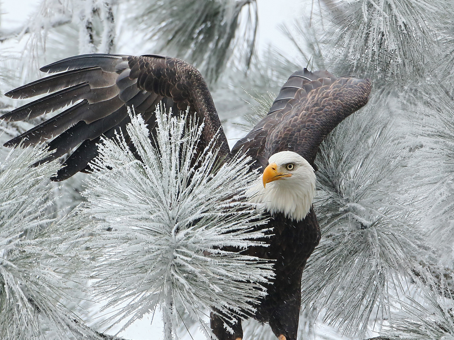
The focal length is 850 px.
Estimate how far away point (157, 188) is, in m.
1.085
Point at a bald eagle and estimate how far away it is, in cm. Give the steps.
Position in the image: (263, 142)
Edge pixels: (58, 61), (319, 230)
Apparent span = sqrt((319 - 58)**2 + (230 - 61)**2) = 311 px
Actual span ~ 55.0 cm
Depth = focal length * actual span / apparent span = 850 * 55.0 / 311 = 150.3 cm
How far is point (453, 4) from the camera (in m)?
1.522
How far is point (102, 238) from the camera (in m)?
1.081
